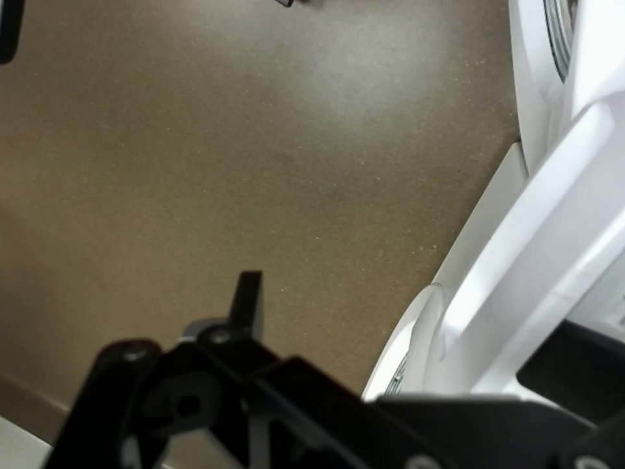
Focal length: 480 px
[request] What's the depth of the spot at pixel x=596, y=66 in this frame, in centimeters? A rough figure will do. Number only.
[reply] 18
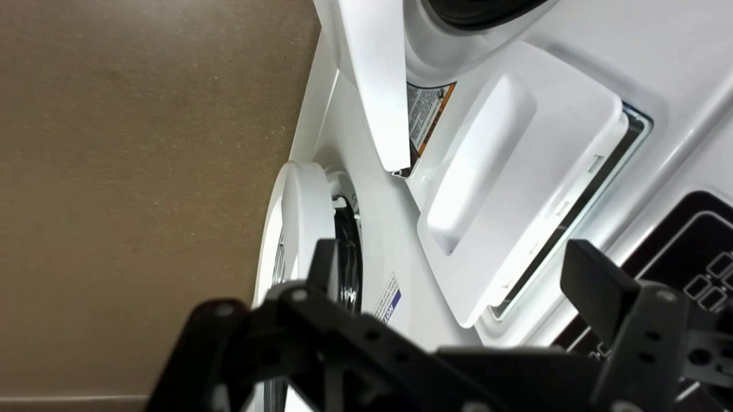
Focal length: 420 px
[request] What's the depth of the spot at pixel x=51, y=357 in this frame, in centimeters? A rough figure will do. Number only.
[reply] 133
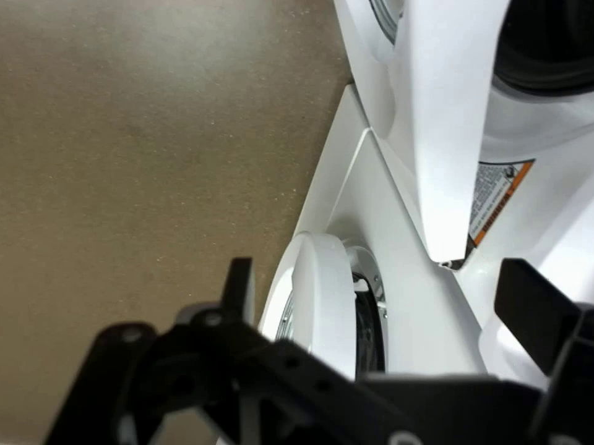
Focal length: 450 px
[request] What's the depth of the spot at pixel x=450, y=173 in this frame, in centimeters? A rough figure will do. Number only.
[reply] 24
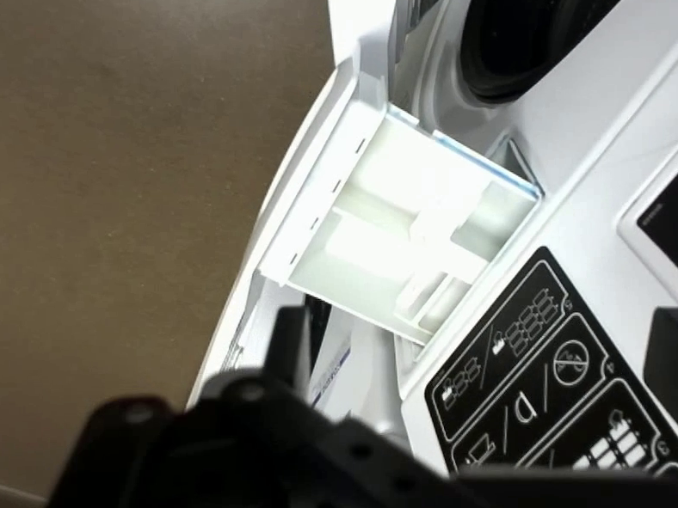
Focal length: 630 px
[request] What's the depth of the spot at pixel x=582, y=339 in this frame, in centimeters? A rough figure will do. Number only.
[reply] 25
